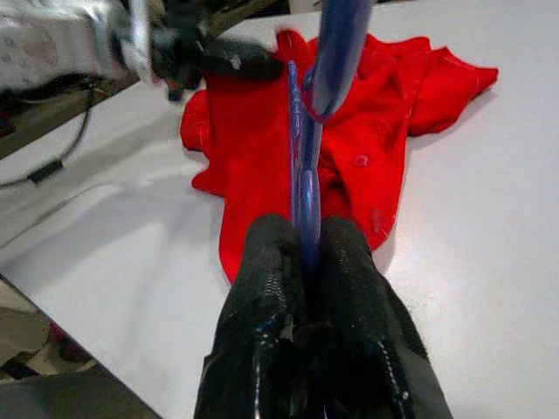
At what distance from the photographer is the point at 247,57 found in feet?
0.93

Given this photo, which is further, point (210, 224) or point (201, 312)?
point (210, 224)

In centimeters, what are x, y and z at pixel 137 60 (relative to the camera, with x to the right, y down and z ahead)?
(-11.0, -11.4, 27.7)

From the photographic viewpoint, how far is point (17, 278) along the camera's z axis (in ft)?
0.98

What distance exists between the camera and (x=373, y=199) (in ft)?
0.77

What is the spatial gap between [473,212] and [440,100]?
124 millimetres

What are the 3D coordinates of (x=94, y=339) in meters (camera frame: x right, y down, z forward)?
(-0.122, 0.089, 0.235)

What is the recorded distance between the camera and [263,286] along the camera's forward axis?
6.3 cm

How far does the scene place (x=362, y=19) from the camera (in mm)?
52

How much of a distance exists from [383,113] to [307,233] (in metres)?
0.26

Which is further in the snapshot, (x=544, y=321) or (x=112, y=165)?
(x=112, y=165)

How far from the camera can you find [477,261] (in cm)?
20.7

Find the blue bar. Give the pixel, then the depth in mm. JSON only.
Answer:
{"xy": [307, 175], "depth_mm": 81}

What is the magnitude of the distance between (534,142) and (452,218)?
0.11m

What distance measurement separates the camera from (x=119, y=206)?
34.9cm

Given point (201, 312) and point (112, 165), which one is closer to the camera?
point (201, 312)

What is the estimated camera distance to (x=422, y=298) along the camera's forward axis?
0.20m

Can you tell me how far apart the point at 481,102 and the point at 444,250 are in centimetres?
19.5
